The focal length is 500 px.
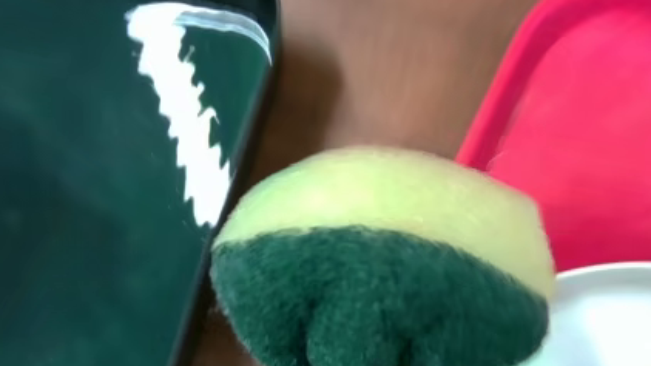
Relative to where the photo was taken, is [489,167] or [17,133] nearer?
[489,167]

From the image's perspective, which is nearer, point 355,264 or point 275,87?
point 355,264

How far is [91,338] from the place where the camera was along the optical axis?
19.5cm

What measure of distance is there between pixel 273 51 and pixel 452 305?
13.3cm

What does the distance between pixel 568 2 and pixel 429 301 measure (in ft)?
0.48

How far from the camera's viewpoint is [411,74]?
0.635ft

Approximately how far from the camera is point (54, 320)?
0.20 meters

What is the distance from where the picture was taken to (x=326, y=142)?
0.639 ft

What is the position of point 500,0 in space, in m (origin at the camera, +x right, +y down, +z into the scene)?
(0.067, -0.069, 0.193)

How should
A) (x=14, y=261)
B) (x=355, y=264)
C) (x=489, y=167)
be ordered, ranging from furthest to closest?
(x=14, y=261) > (x=489, y=167) > (x=355, y=264)

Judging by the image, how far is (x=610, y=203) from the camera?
0.575 ft

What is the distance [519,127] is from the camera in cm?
18.3

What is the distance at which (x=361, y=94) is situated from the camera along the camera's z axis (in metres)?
0.20

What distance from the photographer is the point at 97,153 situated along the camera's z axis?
0.669 feet

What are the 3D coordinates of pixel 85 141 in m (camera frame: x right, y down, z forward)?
(-0.095, -0.016, 0.205)

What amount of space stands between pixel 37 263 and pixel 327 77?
13.6 centimetres

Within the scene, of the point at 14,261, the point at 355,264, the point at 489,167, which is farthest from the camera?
the point at 14,261

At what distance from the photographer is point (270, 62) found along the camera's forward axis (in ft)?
0.64

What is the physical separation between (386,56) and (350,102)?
0.02m

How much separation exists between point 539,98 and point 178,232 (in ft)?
0.48

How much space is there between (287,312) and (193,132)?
0.416 ft

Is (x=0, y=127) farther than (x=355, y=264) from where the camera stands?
Yes

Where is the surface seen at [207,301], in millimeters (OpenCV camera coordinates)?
(-45, 46, 191)
